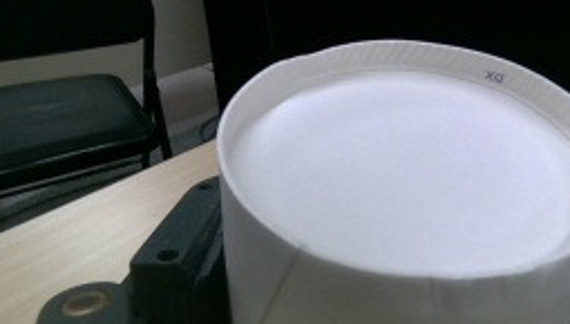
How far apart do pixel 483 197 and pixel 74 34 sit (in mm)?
992

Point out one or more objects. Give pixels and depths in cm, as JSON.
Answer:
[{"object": "top paper cup", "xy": [416, 242], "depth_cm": 5.8}]

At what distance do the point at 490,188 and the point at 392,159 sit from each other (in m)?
0.01

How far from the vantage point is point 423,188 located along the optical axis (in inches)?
2.59

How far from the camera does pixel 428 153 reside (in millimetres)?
72

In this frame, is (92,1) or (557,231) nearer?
(557,231)

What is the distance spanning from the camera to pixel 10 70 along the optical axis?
1.35 m

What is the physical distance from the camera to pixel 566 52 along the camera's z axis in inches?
32.64

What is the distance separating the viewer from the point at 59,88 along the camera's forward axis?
1228mm

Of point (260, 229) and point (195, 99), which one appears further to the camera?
point (195, 99)

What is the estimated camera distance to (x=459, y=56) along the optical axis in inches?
3.44

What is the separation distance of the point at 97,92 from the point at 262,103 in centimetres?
122.5

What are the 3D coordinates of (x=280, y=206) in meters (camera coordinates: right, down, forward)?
(0.000, 0.006, 0.064)

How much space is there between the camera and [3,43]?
0.89 meters

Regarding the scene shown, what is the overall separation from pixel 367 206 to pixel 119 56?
157.9cm

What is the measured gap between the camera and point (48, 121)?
1.09 m

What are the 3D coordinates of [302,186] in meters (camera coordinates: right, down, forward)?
(0.003, 0.003, 0.067)

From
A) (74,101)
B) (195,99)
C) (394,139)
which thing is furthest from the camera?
(195,99)
